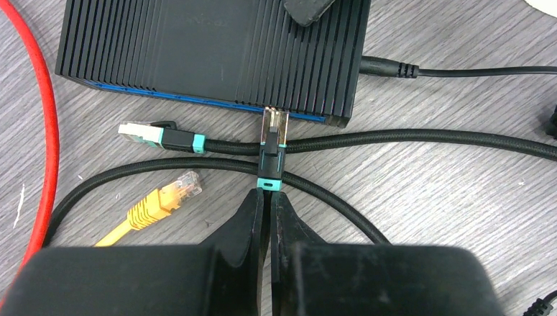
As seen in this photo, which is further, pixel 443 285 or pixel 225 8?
pixel 225 8

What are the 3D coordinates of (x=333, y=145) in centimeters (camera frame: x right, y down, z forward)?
(2.7, -0.6, 15.5)

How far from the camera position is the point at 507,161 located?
5.87 inches

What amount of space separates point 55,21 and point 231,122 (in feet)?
0.39

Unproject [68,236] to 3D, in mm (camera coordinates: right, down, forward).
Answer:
(-119, 44, 171)

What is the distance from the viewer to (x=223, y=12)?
5.36 inches

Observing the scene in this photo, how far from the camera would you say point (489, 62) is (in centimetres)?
15.1

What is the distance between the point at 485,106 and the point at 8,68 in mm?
260

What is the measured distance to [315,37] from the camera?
0.434 feet

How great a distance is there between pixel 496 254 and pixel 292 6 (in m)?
0.15

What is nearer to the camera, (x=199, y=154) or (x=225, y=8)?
(x=225, y=8)

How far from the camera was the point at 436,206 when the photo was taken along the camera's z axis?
15.2 centimetres

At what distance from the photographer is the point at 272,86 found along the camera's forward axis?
135 millimetres

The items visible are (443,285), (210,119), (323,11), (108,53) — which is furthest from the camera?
(210,119)

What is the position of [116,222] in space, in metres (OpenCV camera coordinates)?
(-0.090, 0.036, 0.169)

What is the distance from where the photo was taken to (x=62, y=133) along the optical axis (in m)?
0.17

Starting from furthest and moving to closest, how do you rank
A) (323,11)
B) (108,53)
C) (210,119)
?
(210,119) > (108,53) > (323,11)

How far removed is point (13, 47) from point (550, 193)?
0.29 metres

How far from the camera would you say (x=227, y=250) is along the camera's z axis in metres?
0.08

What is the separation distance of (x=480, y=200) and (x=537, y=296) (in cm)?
5.1

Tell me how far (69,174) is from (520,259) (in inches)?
9.36

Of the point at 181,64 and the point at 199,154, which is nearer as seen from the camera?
the point at 181,64

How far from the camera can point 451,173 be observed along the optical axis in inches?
5.96
